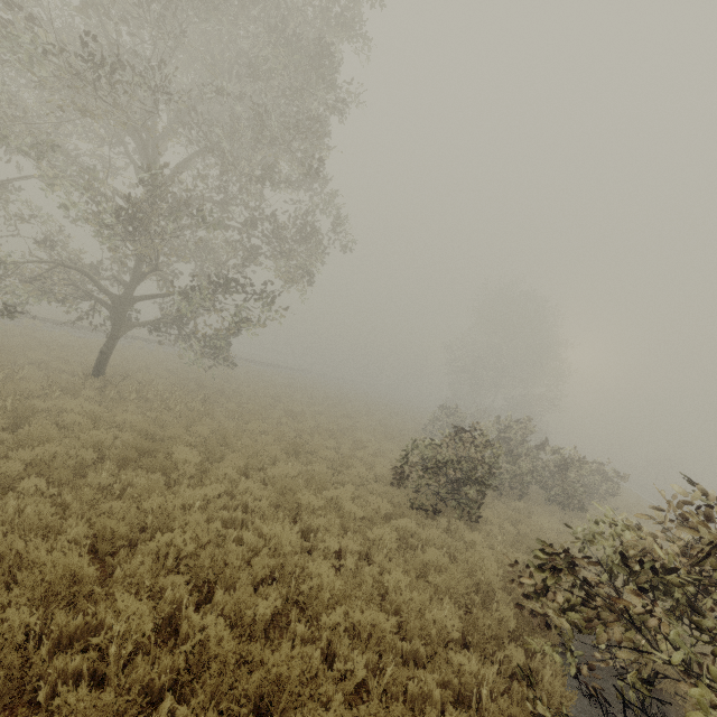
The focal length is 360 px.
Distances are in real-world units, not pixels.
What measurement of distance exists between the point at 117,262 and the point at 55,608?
56.1 feet

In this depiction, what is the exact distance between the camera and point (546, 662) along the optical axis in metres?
5.50

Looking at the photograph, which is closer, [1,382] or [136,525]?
[136,525]

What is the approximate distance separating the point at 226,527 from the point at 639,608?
664 cm

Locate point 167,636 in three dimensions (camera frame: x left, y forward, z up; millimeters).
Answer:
(2344, 4398, -3416)

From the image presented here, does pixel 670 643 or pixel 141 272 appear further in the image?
pixel 141 272

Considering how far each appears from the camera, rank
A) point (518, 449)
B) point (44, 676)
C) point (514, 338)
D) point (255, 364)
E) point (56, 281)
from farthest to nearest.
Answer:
point (514, 338) → point (255, 364) → point (518, 449) → point (56, 281) → point (44, 676)

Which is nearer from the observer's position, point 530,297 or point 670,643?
point 670,643

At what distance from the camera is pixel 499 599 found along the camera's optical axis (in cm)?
686

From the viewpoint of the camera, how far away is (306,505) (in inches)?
323

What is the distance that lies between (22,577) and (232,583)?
243cm

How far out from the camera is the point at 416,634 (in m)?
5.27

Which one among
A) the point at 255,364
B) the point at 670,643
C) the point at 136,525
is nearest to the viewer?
the point at 670,643

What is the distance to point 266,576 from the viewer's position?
5.70 meters

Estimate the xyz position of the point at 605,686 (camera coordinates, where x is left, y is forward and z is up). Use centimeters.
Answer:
(-401, 581, -531)

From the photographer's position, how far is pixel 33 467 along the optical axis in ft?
22.5

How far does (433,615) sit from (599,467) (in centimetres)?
1662

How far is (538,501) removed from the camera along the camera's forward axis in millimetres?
15469

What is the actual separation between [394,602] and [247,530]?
2.94m

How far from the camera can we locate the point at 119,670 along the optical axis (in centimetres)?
384

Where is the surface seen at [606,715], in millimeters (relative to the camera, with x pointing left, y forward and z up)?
(-3291, 4754, -4732)
